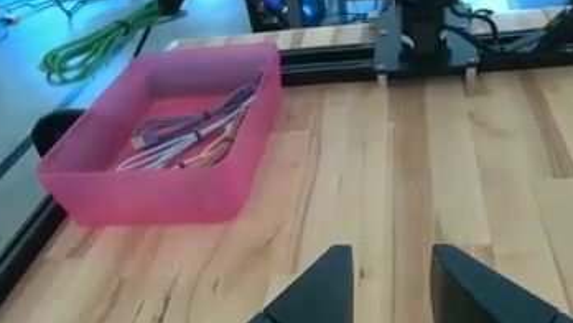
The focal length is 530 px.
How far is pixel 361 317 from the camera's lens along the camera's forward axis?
1.248 feet

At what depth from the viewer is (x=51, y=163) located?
52.6 centimetres

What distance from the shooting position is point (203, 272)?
45.3 centimetres

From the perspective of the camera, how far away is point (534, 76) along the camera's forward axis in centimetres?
60.6

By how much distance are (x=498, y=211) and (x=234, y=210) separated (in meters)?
0.235

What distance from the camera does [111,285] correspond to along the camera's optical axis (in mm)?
464

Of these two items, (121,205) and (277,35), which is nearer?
(121,205)

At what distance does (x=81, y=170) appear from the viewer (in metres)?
0.566

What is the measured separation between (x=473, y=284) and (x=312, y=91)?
60.7cm

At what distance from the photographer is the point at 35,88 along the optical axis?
3146 mm

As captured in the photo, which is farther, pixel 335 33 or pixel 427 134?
pixel 335 33

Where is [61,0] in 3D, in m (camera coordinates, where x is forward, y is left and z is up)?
(4.395, 1.728, 1.245)

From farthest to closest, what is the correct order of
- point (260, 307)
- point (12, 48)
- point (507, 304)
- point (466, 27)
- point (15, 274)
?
point (12, 48) → point (466, 27) → point (15, 274) → point (260, 307) → point (507, 304)

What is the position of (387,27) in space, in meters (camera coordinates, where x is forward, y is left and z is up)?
(0.701, -0.135, 0.177)

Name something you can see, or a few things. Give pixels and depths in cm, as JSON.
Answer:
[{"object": "pink bin", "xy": [160, 139], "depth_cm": 62.5}]

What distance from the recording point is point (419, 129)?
0.563m

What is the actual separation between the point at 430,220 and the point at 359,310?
11.0 centimetres

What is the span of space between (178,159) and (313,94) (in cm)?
18.5
